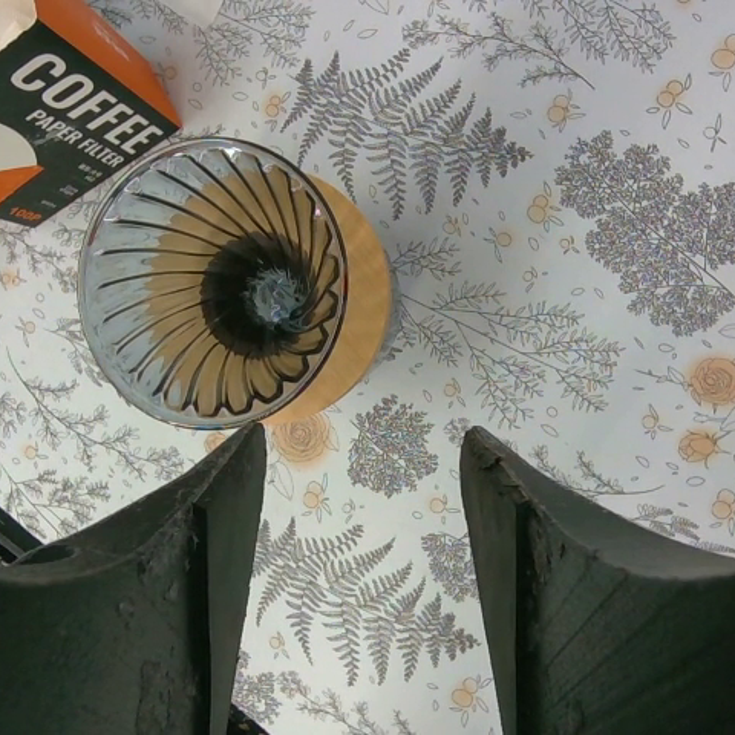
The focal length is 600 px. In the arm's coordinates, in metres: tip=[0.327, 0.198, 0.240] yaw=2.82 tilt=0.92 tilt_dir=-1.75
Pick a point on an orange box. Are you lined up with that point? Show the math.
Orange box: at (68, 103)
Where the gripper would land if lowered straight down: (430, 404)
Error right in the image ~ -0.190 m
Error up in the image ~ 0.168 m
Image right, in the arm's axes = (cos(yaw), sin(yaw)) = (cos(2.82), sin(2.82)) = (-0.949, 0.316)
Image up, in the arm's axes = (-sin(yaw), cos(yaw)) = (-0.316, -0.949)
Move = error right * image right + error up * image up = -0.190 * (-0.949, 0.316) + 0.168 * (-0.316, -0.949) = (0.127, -0.219) m
New position = tip + move = (0.327, 0.198) + (0.127, -0.219) = (0.454, -0.021) m
Length of the move = sqrt(0.127**2 + (-0.219)**2) = 0.253 m
Lined up (within 0.02 m)? 0.253 >= 0.02, so no
